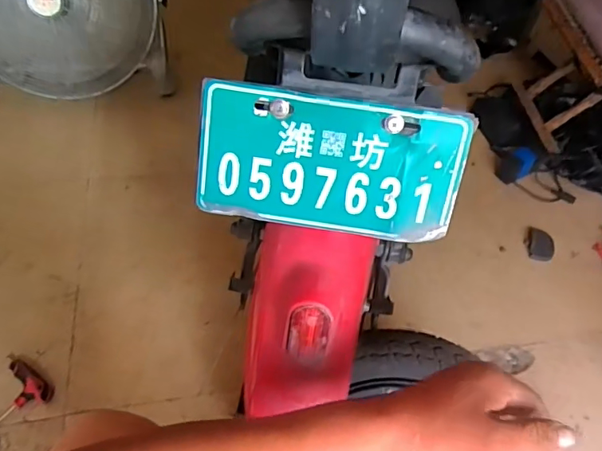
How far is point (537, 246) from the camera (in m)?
1.21
